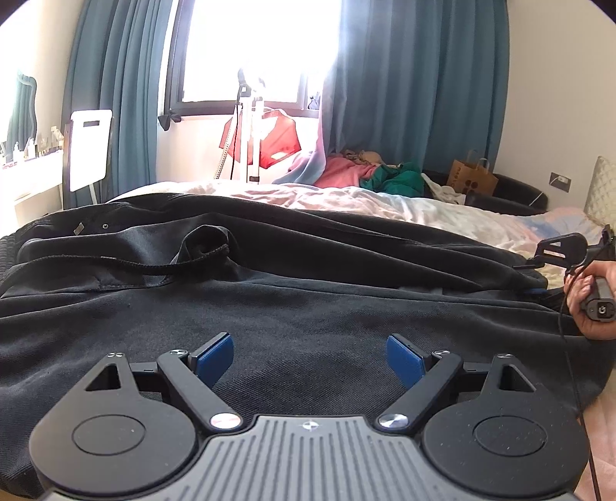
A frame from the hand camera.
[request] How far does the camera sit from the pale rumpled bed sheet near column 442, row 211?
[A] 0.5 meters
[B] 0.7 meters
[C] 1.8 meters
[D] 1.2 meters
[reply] B
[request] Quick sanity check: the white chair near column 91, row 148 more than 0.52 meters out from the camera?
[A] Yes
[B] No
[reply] A
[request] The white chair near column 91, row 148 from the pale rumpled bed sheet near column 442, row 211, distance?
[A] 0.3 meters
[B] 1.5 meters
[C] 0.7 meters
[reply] B
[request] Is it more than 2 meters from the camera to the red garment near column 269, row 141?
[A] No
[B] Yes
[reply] A
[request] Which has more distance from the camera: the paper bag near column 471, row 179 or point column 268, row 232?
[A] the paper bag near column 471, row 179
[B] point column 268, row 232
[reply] A
